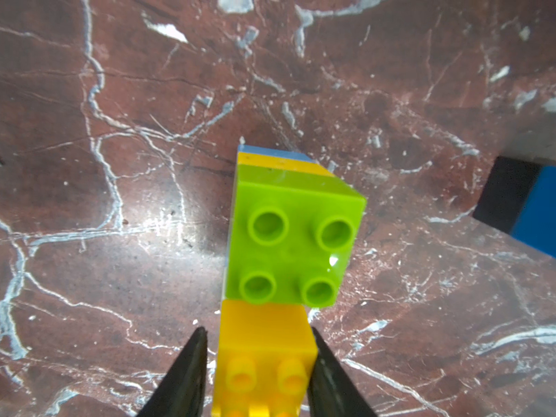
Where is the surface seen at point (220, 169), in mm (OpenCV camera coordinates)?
(-27, -17, 108)

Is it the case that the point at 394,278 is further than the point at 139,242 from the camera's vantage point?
Yes

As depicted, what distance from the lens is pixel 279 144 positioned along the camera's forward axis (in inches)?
4.25

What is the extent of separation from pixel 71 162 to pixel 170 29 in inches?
2.72

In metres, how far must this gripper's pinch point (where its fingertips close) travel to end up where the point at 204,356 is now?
0.021

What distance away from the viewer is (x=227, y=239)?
0.397 ft

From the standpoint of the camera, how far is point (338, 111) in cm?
10.7

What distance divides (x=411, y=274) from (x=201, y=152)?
5.35 inches

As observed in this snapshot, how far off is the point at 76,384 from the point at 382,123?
0.231 meters

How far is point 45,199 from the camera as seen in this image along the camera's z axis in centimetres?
9.9

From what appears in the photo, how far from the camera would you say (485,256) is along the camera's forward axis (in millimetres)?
151

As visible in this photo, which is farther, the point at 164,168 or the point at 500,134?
the point at 500,134

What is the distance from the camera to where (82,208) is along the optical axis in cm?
10.3

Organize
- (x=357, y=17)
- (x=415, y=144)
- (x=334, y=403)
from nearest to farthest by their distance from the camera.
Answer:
1. (x=334, y=403)
2. (x=357, y=17)
3. (x=415, y=144)

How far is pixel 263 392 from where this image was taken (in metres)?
0.078

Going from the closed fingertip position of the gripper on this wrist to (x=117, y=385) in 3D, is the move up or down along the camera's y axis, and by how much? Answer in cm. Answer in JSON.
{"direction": "down", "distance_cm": 6.1}

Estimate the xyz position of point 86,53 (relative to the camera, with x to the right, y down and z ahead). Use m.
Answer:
(-0.075, -0.057, 0.083)

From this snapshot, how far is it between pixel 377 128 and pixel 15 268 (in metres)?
0.192

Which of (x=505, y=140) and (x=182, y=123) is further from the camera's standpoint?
(x=505, y=140)

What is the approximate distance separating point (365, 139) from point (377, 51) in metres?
0.034

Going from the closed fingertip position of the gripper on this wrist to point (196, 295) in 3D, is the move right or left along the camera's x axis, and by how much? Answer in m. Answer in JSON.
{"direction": "left", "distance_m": 0.038}

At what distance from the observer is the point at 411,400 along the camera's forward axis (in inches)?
7.65

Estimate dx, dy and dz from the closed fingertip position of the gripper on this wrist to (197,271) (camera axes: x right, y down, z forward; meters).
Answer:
(-0.035, -0.017, 0.030)

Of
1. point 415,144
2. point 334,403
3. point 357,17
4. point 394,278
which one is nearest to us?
point 334,403

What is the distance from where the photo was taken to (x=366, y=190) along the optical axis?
12.3 centimetres

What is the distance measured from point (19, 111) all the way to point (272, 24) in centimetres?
10.9

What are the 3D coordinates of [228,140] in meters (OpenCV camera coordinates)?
(-0.023, -0.029, 0.104)
